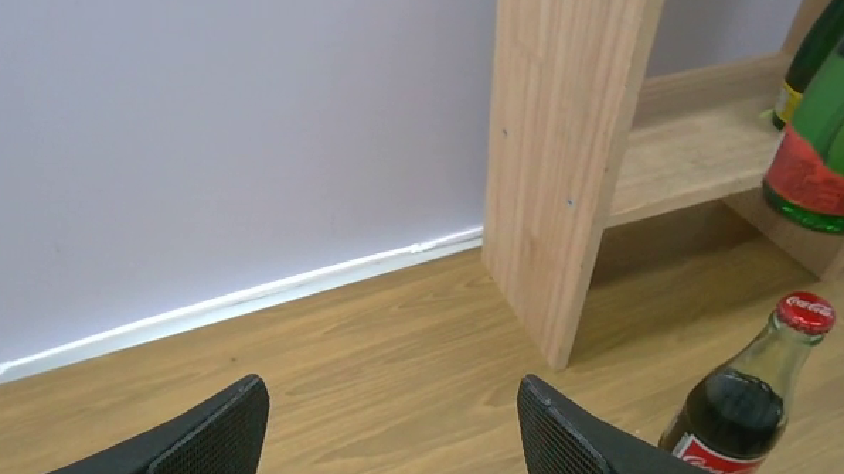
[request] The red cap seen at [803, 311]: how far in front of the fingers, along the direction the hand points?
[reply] 11.2 centimetres.
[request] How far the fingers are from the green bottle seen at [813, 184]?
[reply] 26.3 centimetres.
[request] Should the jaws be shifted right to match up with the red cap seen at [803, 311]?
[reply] Yes.
